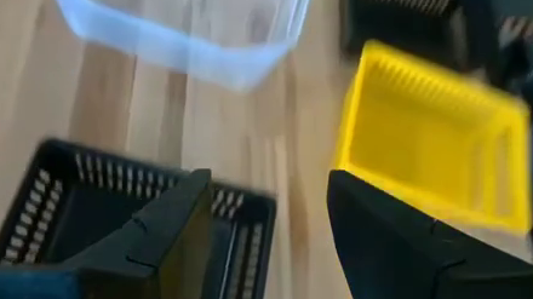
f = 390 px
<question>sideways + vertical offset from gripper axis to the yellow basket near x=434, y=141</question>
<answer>right by 17.4cm, down by 9.1cm</answer>
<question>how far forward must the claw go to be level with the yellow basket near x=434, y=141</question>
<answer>roughly 25.0cm</answer>
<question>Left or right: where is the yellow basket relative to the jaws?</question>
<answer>right</answer>
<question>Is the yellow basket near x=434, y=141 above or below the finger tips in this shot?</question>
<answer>above</answer>
